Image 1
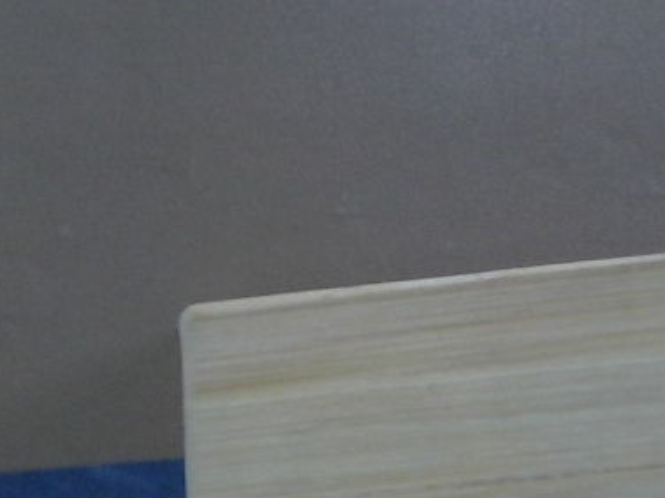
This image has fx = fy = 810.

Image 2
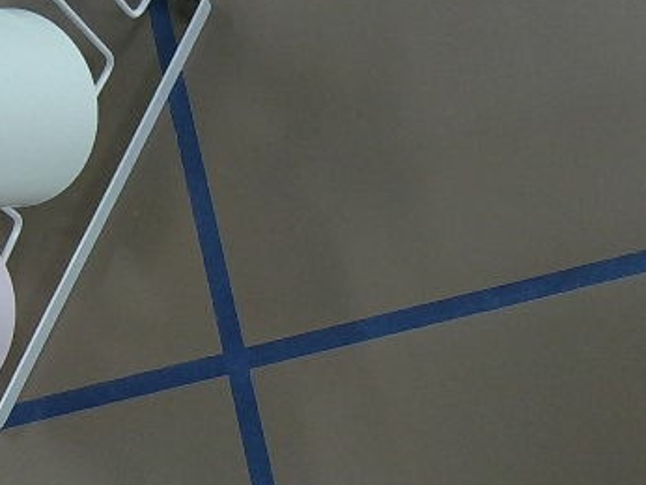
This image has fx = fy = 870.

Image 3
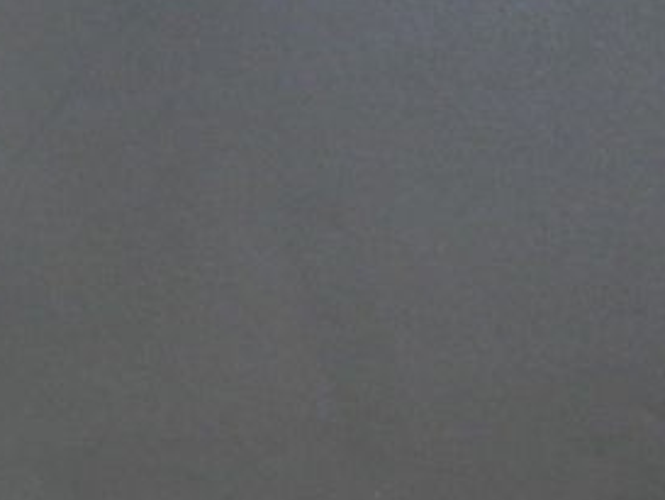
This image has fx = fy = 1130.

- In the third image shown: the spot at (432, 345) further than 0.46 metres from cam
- no
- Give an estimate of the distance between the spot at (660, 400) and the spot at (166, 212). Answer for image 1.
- 0.119 metres
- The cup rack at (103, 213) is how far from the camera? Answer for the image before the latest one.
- 0.404 metres
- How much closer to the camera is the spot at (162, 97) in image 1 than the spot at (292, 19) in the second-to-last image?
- 0.215 metres
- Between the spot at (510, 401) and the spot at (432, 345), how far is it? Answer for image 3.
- 0.022 metres
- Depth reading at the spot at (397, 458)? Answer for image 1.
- 0.161 metres
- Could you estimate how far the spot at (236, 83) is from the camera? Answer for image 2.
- 0.415 metres
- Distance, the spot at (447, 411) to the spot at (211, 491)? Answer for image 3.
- 0.059 metres
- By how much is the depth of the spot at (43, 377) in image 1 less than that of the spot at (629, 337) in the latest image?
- 0.072 metres
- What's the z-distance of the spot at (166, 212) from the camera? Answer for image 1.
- 0.197 metres
